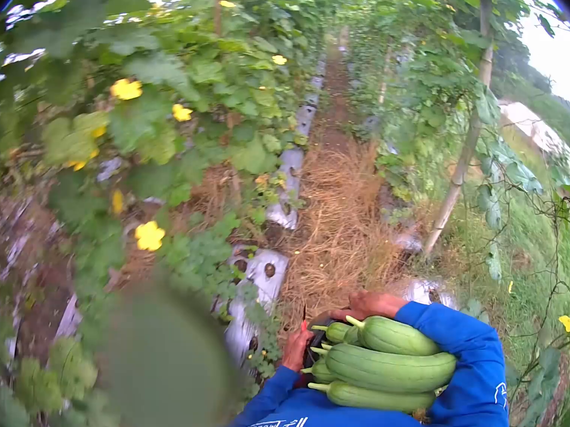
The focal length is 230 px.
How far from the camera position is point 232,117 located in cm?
116.2

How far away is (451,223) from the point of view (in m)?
1.565

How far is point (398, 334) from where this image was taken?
1.005ft

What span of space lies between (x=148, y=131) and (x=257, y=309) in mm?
1151

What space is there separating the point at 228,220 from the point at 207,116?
594mm

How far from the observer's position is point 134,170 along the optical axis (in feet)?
1.833

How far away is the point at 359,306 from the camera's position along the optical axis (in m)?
0.439

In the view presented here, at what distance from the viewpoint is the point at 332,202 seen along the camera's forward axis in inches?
78.25

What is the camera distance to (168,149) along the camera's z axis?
0.505 metres

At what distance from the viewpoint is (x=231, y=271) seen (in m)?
1.386

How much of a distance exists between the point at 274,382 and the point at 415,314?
32.3 cm

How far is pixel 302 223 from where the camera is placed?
1.902 meters

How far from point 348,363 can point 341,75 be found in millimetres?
8450

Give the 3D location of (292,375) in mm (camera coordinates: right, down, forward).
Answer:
(18, 348, 404)

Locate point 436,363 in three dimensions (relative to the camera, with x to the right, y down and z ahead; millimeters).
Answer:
(233, 223, 235)

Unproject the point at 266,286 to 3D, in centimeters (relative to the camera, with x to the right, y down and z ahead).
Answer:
(-12.0, 46.7, 142.3)

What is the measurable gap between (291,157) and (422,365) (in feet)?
7.440

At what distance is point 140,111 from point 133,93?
4.3 centimetres
